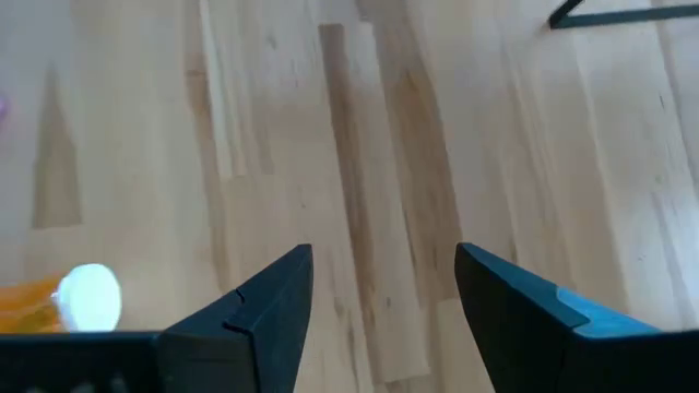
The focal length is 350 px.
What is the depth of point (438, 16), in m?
0.296
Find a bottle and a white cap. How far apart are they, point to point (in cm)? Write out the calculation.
Bottle: pixel (69, 304), depth ≈ 19.5 cm
White cap: pixel (89, 295), depth ≈ 20.9 cm
Gap across the image ≈ 0.2 cm
Depth gap = 20.9 - 19.5 = 1.4 cm
Total distance = √(gap across the image² + depth gap²) = √(0.2² + 1.4²) = 1.4 cm
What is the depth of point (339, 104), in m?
0.276
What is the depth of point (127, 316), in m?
0.239
